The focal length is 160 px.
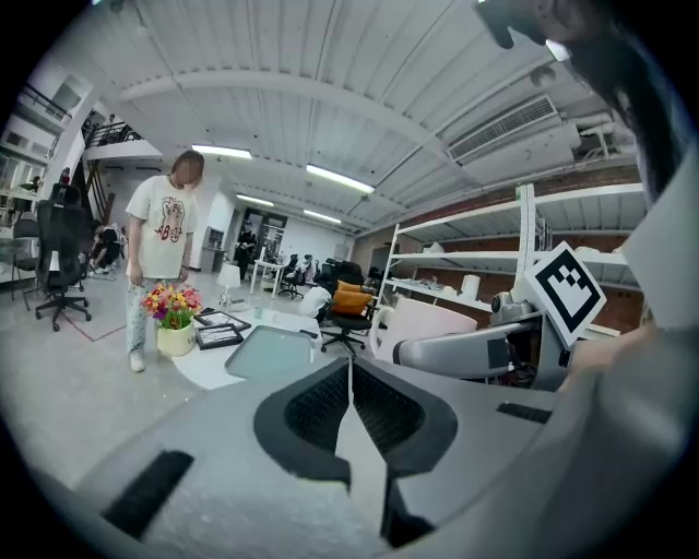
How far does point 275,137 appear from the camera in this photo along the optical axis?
2192 millimetres

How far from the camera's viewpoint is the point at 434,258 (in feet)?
6.265

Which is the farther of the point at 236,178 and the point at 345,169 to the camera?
the point at 236,178

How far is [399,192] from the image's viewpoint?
328.4cm

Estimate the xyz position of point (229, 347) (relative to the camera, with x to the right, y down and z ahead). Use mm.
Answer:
(-402, 232, 460)

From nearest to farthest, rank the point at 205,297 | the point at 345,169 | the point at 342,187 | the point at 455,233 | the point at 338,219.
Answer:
the point at 455,233 < the point at 205,297 < the point at 345,169 < the point at 342,187 < the point at 338,219

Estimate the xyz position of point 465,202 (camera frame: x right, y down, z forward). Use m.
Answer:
(1.838, -1.214, 2.159)

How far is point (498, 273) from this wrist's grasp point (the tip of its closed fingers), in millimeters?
2271

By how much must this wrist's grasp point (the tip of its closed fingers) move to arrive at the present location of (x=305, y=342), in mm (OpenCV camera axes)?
(-196, 216, 551)

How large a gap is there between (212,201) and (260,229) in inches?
70.37

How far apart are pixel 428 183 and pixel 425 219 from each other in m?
0.724

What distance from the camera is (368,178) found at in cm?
307.1

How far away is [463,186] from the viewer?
231.2 centimetres

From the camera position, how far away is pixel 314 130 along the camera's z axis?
6.506 feet

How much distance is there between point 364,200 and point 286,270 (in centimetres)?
288.6

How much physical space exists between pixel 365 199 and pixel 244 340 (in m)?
3.470

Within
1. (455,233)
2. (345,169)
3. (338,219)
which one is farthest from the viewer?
(338,219)

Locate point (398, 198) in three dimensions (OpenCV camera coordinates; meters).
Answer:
(1.130, -1.892, 3.543)

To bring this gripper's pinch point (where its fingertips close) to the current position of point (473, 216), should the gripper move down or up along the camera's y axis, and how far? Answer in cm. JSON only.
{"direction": "up", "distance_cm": 70.7}

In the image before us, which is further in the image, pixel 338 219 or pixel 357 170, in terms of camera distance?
pixel 338 219

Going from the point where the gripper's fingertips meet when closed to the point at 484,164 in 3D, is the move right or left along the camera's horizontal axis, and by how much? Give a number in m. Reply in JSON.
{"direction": "right", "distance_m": 1.590}

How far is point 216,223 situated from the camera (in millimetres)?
4195

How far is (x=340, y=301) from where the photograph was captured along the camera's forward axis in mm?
2025

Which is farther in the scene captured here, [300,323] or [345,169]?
[345,169]

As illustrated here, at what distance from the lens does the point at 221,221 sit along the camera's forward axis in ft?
14.438

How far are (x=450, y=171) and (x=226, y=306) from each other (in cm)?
338.3

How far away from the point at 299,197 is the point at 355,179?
3002mm
